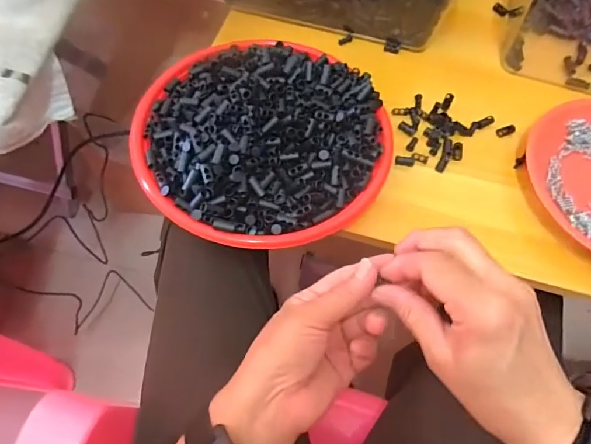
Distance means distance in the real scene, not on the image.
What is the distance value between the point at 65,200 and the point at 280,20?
0.624 m

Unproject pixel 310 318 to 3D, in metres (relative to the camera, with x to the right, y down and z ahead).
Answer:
(0.010, 0.062, 0.282)

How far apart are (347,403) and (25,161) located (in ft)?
3.299

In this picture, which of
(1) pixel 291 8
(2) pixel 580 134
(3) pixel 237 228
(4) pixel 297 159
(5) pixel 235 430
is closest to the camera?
(5) pixel 235 430

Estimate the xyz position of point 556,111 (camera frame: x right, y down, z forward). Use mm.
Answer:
(269, -114, 451)

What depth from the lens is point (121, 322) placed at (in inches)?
34.66

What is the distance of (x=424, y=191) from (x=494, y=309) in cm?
21.3

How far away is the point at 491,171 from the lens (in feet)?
1.457

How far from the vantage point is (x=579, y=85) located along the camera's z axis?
0.496 metres

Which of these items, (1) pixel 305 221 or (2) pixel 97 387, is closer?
(1) pixel 305 221

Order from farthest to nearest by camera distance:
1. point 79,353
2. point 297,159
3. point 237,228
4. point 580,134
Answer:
point 79,353, point 580,134, point 297,159, point 237,228

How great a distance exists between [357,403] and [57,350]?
700 mm

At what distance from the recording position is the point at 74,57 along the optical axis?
0.751 metres

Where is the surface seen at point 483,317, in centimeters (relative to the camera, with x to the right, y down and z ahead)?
(9.8, 5.0, 22.9)

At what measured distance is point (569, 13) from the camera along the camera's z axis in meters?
0.526

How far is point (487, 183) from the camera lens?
1.433 ft

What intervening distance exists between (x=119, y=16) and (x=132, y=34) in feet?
0.136

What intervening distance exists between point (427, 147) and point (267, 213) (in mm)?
185

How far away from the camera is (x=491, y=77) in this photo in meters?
0.493

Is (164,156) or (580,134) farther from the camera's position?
(580,134)

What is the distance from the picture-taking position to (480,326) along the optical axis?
0.230 meters

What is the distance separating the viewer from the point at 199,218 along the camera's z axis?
1.193 feet

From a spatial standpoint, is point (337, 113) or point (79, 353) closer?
point (337, 113)
